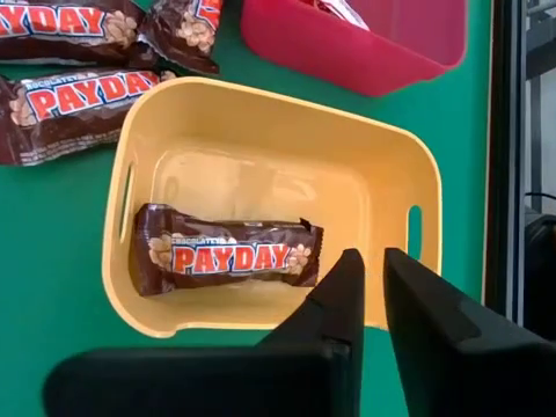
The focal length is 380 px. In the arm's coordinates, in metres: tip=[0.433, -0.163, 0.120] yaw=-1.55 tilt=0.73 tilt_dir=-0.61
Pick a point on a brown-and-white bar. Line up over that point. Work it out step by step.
Brown-and-white bar: at (227, 254)
Spot straight below the gripper: (258, 278)
Offset right in the image ~ -0.021 m
Offset up in the image ~ 0.010 m
Image right, in the arm's axes = (cos(yaw), sin(yaw)) = (cos(-1.55), sin(-1.55)) = (0.021, -1.000)
Image up, in the arm's axes = (-sin(yaw), cos(yaw)) = (1.000, 0.021)
Move = offset right * image right + offset up * image up = -0.021 * (0.021, -1.000) + 0.010 * (1.000, 0.021) = (0.010, 0.021) m
Target = tip + move = (0.433, -0.163) + (0.010, 0.021) = (0.443, -0.142) m
Length of the move = sqrt(0.010**2 + 0.021**2) = 0.023 m
Lined up before moving (within 0.02 m)? 0.023 >= 0.02, so no
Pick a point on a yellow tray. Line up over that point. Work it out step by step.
Yellow tray: at (273, 209)
Spot straight below the gripper: (258, 278)
Offset right in the image ~ 0.010 m
Offset up in the image ~ 0.040 m
Image right, in the arm's axes = (cos(yaw), sin(yaw)) = (cos(-1.55), sin(-1.55)) = (0.021, -1.000)
Image up, in the arm's axes = (-sin(yaw), cos(yaw)) = (1.000, 0.021)
Move = offset right * image right + offset up * image up = 0.010 * (0.021, -1.000) + 0.040 * (1.000, 0.021) = (0.040, -0.009) m
Target = tip + move = (0.433, -0.163) + (0.040, -0.009) = (0.473, -0.172) m
Length of the move = sqrt(0.040**2 + (-0.009)**2) = 0.041 m
Lined up before moving (within 0.02 m)? 0.041 >= 0.02, so no
